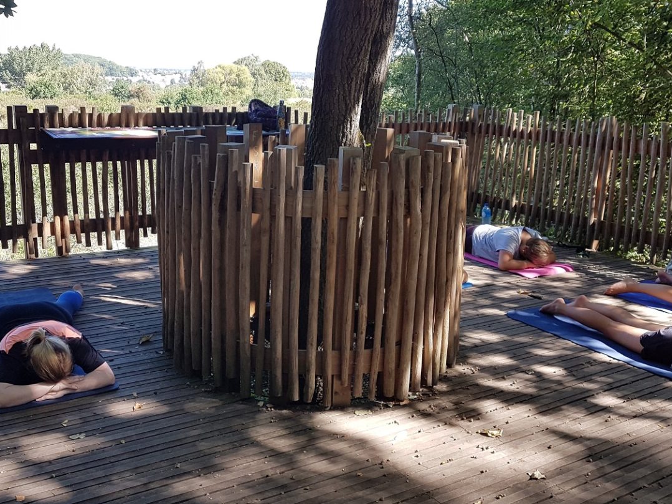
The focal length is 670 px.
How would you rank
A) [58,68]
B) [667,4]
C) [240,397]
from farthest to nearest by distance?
[58,68], [667,4], [240,397]

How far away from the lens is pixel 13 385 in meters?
4.18

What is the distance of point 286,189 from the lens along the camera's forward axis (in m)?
4.04

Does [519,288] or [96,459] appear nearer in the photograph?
[96,459]

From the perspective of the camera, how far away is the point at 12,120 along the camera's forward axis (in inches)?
292

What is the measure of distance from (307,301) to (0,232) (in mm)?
4701

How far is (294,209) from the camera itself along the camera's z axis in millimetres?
4045

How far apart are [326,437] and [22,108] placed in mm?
5620

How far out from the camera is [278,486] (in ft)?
11.5

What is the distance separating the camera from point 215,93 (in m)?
64.2

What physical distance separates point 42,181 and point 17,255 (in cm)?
1317

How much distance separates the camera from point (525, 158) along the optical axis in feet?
32.8

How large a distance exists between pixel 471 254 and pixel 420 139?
159 inches

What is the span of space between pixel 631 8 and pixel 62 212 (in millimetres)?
10913

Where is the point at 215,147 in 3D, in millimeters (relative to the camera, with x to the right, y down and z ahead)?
(-838, -725, 4671)

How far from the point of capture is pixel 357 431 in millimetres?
4127

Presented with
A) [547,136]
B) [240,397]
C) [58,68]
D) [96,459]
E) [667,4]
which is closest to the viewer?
[96,459]

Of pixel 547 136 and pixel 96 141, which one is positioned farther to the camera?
pixel 547 136

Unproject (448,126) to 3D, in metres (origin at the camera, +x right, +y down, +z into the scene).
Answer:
(1.73, -1.95, 10.48)

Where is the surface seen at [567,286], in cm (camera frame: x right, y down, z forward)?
(252, 38, 742)

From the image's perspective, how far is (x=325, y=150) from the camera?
4773mm

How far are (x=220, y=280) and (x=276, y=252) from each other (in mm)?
513

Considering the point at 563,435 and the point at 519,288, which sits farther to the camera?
the point at 519,288
